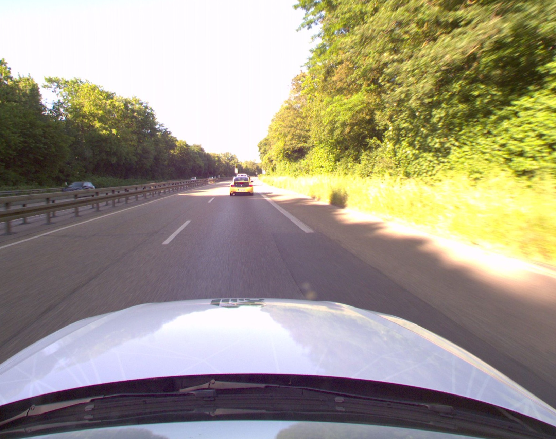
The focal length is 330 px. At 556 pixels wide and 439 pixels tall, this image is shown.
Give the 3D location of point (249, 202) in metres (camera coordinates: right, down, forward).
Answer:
(-1.69, -0.98, 18.32)

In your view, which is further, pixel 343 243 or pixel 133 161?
pixel 133 161

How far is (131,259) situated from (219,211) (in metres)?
8.11

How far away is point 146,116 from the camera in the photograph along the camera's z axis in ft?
239

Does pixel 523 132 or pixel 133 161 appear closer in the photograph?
pixel 523 132

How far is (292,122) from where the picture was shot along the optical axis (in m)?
38.1

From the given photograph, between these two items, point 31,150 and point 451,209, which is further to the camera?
point 31,150

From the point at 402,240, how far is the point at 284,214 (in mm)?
5616

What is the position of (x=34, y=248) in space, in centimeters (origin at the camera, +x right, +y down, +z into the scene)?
(-513, 62, 643)

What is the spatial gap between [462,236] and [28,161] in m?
39.6

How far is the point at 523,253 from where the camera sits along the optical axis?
6.64 meters

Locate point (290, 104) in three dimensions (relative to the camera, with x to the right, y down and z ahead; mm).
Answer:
(1273, -13056, 36953)

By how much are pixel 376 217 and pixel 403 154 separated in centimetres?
565

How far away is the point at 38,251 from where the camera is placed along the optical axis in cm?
627

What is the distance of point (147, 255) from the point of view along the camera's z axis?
6.16 metres

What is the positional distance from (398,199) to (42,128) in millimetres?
37828

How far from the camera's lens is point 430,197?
964 cm

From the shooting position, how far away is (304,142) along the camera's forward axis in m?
42.5

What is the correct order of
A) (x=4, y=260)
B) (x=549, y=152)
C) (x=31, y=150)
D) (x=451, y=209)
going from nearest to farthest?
1. (x=4, y=260)
2. (x=451, y=209)
3. (x=549, y=152)
4. (x=31, y=150)

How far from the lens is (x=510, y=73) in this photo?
14.0 metres

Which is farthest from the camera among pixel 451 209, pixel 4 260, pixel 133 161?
pixel 133 161

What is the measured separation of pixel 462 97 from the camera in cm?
1513

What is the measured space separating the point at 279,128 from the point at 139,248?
40029mm
